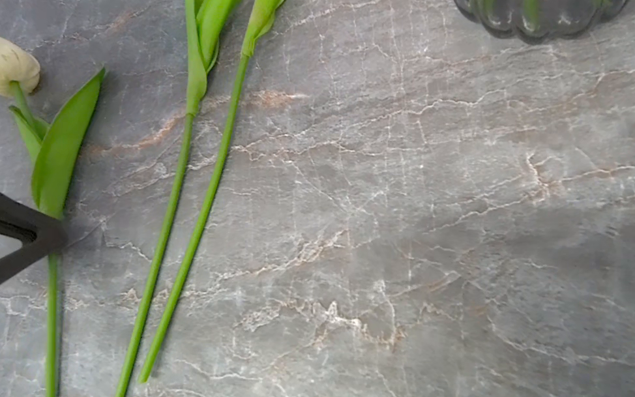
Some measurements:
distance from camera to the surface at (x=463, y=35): 8.7 inches.
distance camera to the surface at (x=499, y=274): 7.2 inches.
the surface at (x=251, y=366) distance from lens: 8.8 inches.
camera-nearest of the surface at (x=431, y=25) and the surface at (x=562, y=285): The surface at (x=562, y=285).
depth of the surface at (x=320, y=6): 10.6 inches.
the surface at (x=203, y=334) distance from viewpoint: 9.4 inches.
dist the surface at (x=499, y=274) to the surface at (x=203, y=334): 6.0 inches.
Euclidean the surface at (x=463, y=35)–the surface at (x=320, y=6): 3.7 inches.
